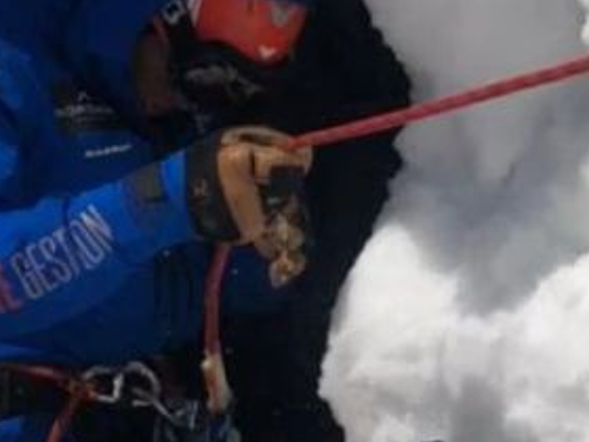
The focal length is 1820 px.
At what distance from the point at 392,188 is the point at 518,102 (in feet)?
0.91

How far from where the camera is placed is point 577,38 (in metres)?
2.25

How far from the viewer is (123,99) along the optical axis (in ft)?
8.40

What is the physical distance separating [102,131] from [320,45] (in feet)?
1.73

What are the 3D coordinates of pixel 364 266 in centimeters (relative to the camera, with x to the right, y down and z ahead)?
(9, 6, 247)

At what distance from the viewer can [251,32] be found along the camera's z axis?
8.02ft

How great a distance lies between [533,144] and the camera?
2312 millimetres

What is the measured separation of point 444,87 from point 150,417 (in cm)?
60

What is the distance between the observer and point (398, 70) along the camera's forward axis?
2.87 metres

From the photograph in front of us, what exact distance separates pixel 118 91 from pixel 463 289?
0.58 metres

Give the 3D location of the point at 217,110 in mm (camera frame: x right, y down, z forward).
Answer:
(-109, -157, 2583)

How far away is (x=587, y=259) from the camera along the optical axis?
2.20m

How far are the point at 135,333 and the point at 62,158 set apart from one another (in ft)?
0.85

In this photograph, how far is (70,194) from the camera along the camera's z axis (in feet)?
7.86

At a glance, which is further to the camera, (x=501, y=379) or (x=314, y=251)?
(x=314, y=251)

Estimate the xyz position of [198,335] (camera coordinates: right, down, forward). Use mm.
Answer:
(-139, 166, 2643)

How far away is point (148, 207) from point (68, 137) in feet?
1.11

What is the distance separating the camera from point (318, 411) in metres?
2.81

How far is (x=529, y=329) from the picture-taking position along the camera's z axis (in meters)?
2.23
